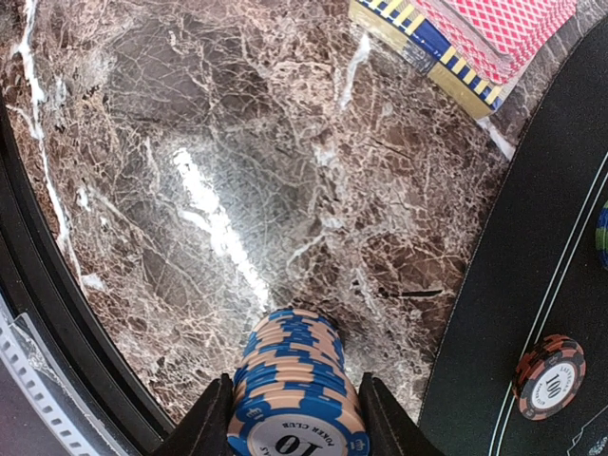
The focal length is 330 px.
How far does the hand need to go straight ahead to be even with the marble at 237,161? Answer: 6 cm.
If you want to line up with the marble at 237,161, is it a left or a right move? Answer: Left.
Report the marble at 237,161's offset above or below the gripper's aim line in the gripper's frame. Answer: Up: 6 cm.
